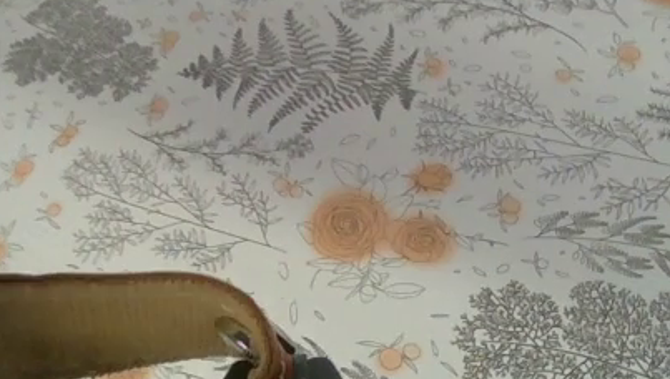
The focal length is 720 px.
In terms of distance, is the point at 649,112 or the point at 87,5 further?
the point at 87,5

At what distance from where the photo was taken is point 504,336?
1.193 ft

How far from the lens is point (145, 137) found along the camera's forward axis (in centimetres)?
44.6

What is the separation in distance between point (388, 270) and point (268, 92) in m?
0.144

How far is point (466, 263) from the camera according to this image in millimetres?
385

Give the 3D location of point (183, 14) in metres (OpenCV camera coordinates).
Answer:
(-0.109, -0.126, 0.498)

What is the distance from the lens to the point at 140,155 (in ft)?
1.440

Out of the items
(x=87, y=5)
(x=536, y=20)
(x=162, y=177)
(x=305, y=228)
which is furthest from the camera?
(x=87, y=5)

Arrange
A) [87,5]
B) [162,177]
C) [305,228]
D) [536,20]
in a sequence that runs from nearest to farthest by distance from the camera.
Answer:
[305,228], [162,177], [536,20], [87,5]

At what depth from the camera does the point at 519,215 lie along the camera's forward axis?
0.396m

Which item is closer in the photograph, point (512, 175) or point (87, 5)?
point (512, 175)

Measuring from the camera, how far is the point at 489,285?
1.238 ft

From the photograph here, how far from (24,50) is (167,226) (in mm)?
195

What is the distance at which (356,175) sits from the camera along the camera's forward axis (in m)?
0.417

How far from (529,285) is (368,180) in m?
0.104

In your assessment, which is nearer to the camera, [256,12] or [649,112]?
[649,112]

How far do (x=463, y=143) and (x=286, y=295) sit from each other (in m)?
0.135

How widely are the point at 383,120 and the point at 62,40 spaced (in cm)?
24.3

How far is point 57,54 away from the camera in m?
0.491

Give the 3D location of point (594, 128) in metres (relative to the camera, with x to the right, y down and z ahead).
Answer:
(0.147, -0.035, 0.419)

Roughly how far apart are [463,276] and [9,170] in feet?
0.944

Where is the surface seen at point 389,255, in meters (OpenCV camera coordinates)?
(0.028, 0.035, 0.391)

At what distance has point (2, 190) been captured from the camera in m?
0.435
